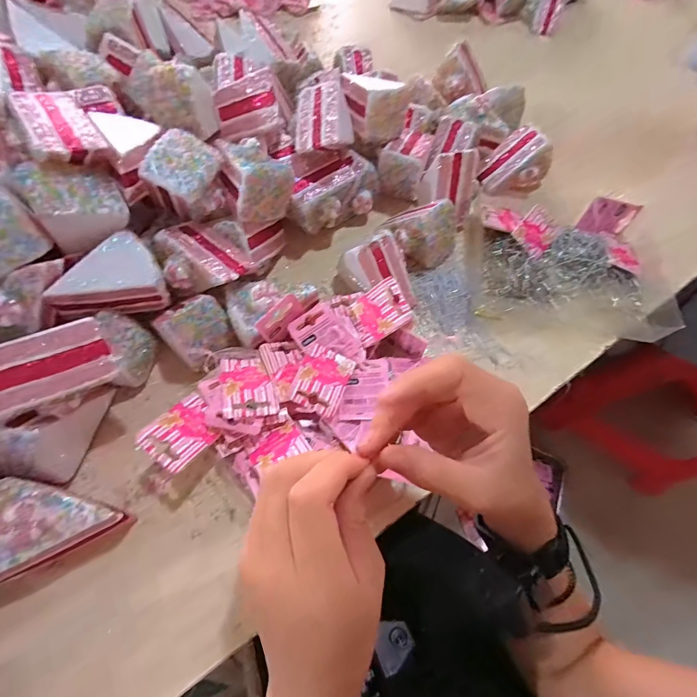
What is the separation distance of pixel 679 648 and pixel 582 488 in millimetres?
639

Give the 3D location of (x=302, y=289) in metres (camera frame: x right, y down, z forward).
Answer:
(-0.045, -0.057, 0.356)

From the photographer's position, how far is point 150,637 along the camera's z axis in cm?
28.1

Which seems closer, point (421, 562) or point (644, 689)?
point (644, 689)

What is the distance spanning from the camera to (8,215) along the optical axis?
276 millimetres

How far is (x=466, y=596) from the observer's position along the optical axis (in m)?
0.36

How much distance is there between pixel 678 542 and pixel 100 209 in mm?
1937

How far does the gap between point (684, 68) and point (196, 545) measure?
41.44 inches

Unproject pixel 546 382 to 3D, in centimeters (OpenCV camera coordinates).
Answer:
(20.5, 3.5, 38.0)

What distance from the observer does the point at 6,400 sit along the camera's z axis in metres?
0.25

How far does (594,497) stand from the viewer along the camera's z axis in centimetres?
151.1

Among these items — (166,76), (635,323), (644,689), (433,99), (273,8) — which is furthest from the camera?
(273,8)

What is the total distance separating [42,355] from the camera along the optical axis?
0.854ft

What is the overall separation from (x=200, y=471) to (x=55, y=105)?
0.33m

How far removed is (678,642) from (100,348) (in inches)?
84.63

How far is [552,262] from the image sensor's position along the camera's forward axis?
432 millimetres

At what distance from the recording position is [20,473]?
280 millimetres

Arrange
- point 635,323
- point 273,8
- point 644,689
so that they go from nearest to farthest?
point 644,689
point 635,323
point 273,8

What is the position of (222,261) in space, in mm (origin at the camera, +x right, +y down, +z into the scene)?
(-116, -80, 339)

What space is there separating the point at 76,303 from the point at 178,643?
27.9 cm

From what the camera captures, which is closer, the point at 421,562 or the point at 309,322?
the point at 309,322

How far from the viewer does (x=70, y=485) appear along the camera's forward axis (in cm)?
30.6

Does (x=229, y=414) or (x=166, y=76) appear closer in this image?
(x=229, y=414)
